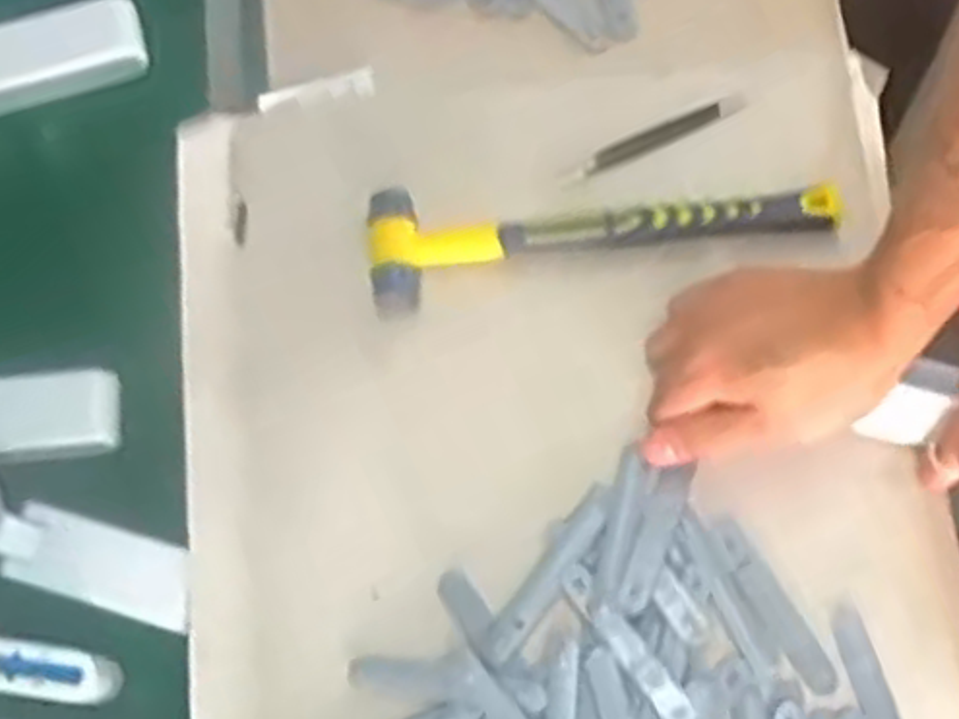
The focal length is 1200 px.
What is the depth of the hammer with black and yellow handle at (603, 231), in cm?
62.6
